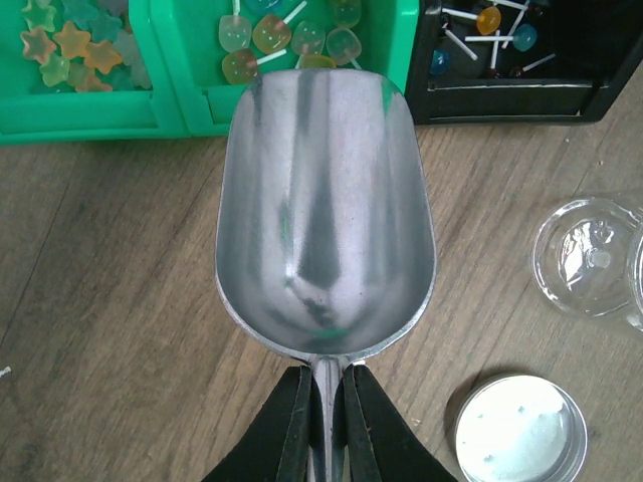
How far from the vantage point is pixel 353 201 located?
0.368 ft

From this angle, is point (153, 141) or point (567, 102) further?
point (153, 141)

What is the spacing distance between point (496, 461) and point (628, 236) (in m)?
0.177

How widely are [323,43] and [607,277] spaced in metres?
0.244

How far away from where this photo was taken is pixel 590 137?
0.261 metres

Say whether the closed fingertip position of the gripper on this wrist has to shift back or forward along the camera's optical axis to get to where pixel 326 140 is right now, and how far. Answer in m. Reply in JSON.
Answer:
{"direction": "forward", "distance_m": 0.024}

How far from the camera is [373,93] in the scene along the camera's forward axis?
0.124m

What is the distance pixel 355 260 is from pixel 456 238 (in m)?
0.175

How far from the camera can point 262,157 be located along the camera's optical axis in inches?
4.59

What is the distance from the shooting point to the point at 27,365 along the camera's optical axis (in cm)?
25.9

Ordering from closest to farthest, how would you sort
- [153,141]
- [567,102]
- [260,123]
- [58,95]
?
[260,123] → [58,95] → [567,102] → [153,141]

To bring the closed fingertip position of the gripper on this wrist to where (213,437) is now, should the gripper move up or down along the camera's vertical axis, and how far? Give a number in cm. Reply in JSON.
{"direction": "down", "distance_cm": 9.5}

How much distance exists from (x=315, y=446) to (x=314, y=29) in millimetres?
244

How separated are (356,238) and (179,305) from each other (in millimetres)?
189

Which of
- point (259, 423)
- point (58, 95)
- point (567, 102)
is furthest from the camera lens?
point (567, 102)

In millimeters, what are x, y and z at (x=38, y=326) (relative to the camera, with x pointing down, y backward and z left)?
(55, -258, 191)

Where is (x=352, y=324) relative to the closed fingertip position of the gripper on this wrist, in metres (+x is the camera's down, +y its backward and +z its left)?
(-0.015, -0.002, -0.006)

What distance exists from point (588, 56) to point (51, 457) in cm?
41.9

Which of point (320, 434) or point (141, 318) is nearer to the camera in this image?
point (320, 434)

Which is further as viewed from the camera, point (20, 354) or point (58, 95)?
point (20, 354)

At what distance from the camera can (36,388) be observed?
10.23 inches

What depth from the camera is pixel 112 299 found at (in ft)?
0.849

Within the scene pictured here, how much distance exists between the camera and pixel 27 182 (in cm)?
25.5

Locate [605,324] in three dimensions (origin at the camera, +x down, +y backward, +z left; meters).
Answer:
(0.055, -0.266, -0.191)

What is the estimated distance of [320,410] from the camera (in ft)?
0.260

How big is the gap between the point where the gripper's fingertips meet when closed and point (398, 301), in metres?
0.027

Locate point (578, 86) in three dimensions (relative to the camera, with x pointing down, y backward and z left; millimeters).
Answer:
(-86, -212, -138)
